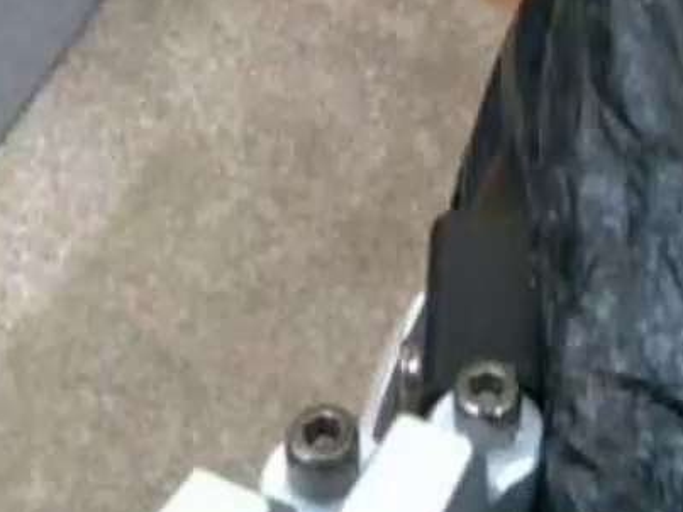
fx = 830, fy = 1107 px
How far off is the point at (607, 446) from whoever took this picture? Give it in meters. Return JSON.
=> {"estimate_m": 0.087}
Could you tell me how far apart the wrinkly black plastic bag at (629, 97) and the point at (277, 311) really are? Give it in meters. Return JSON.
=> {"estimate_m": 0.419}
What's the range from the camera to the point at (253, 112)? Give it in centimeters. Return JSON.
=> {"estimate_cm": 57.3}
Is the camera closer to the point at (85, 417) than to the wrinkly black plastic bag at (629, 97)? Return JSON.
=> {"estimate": false}
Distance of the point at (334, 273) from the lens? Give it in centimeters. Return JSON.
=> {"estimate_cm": 52.0}
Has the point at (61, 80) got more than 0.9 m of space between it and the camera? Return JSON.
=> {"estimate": false}
